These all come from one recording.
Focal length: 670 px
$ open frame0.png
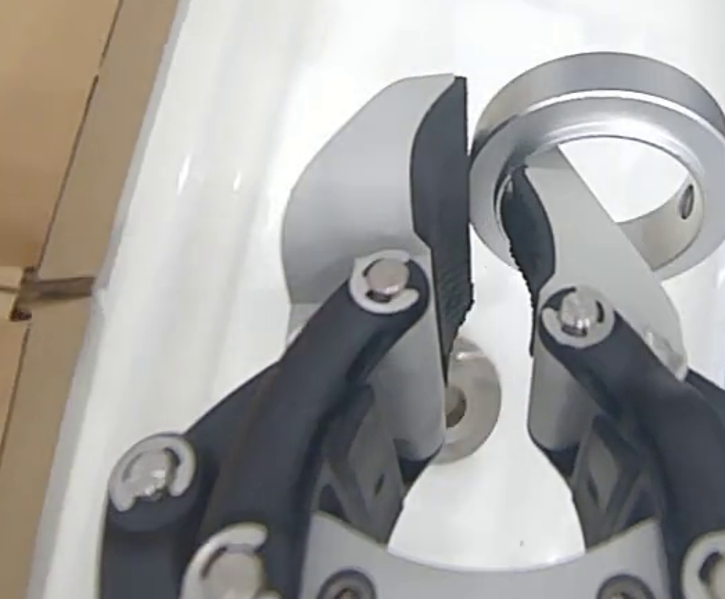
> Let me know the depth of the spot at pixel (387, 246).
Roughly 99 mm
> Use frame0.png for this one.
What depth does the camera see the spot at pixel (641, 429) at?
Roughly 79 mm
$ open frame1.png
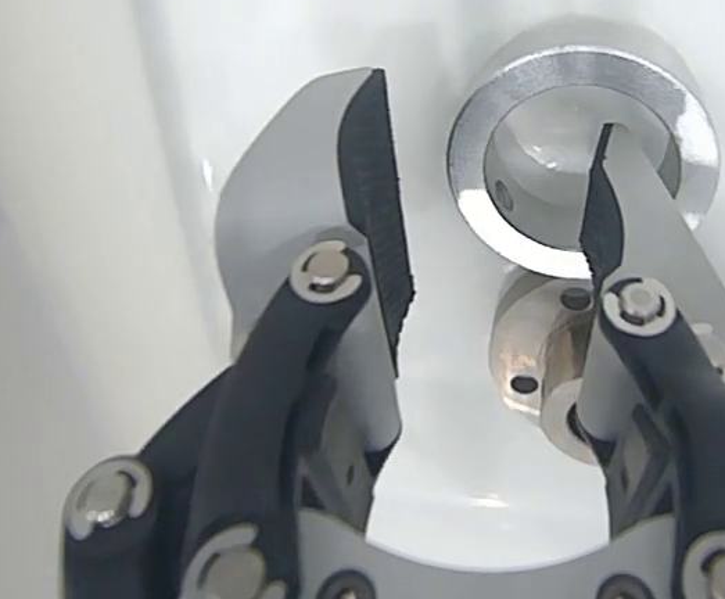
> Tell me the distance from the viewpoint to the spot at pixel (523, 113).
Roughly 122 mm
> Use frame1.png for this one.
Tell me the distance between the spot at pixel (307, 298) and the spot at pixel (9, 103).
Roughly 111 mm
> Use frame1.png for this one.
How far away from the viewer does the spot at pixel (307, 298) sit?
Roughly 91 mm
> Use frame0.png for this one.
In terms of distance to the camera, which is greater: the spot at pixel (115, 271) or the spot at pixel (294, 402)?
The spot at pixel (115, 271)
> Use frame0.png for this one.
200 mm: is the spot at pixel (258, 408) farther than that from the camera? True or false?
False
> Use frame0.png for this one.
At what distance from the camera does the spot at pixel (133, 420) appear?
Roughly 319 mm
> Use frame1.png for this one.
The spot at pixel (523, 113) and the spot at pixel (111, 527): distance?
Roughly 91 mm
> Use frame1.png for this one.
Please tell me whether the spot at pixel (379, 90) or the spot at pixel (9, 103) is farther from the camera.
The spot at pixel (9, 103)
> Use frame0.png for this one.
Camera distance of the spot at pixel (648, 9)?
Roughly 315 mm
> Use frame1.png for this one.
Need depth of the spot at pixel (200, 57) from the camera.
Roughly 139 mm
